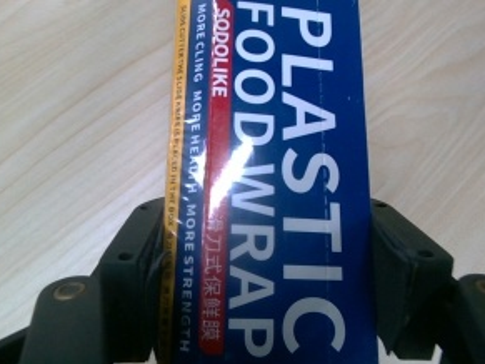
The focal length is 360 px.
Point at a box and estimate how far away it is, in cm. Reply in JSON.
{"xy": [267, 338], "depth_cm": 7.7}
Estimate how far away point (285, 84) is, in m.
0.09
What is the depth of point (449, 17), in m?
0.21
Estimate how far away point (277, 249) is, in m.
0.08
